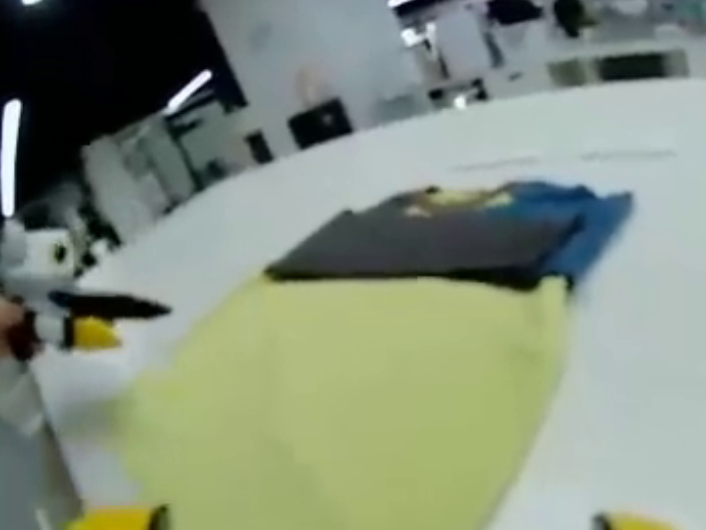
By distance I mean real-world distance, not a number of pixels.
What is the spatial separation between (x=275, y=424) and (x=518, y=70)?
8.037 feet

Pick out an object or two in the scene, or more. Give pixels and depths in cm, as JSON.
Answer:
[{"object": "yellow sheet", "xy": [353, 420], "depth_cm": 22.7}]

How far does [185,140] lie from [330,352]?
6.459 meters

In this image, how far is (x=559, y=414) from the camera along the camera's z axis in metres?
0.175

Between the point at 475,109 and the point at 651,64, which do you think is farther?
the point at 651,64

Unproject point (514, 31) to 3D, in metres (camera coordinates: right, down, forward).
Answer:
(0.917, -1.400, 2.125)

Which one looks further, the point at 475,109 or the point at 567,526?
the point at 475,109

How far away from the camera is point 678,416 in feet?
0.459

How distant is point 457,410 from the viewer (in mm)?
203

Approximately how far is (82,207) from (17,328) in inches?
239.06

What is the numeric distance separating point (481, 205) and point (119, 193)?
6.327 meters

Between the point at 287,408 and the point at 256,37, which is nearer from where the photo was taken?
the point at 287,408

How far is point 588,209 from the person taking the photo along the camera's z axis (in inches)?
12.82

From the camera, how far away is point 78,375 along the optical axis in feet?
1.619

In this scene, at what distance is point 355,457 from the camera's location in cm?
20.1

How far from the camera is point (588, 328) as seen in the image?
21.7cm

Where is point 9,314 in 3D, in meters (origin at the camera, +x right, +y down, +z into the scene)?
(-0.366, 0.039, 0.345)

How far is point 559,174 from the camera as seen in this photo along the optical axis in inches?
17.25
